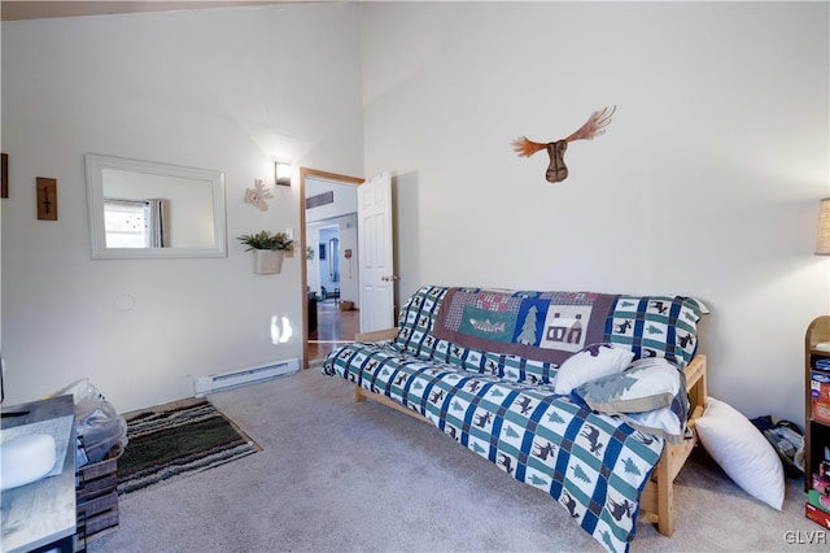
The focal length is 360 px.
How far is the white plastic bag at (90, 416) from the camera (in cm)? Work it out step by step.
Edge pixels: (81, 379), (117, 456)
Real span: about 34.7 cm
Apparent span = sqrt((117 - 81)^2 + (456 - 379)^2) = 85 px
Distance from the camera = focal length * real span / apparent span = 360 * 34.7 / 85 = 147.0 cm
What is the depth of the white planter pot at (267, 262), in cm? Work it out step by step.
Edge pixels: (253, 262), (283, 262)
Real span: about 26.6 cm
Apparent span = 283 - 253 = 30 px
Distance from the camera = focal length * real span / apparent span = 360 * 26.6 / 30 = 319.2 cm
